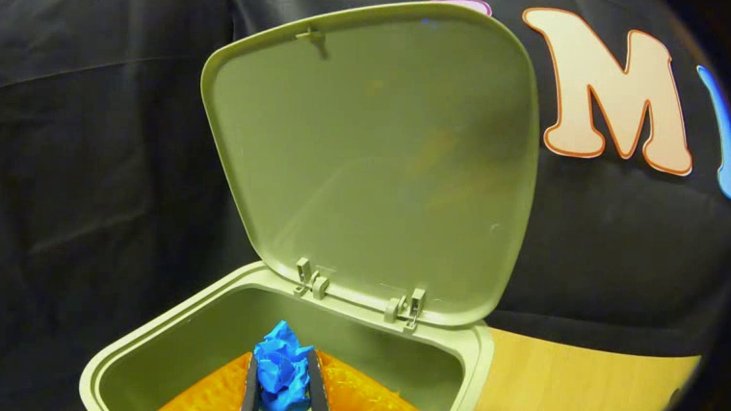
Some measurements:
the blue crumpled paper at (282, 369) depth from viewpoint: 11.4cm
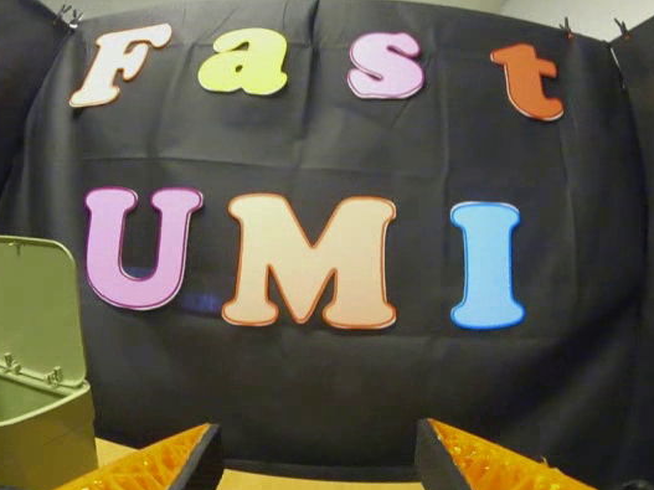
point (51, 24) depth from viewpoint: 89.2cm
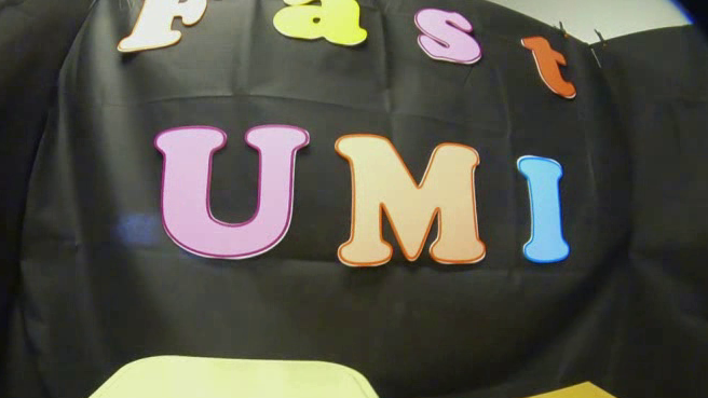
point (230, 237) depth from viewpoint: 58.4cm
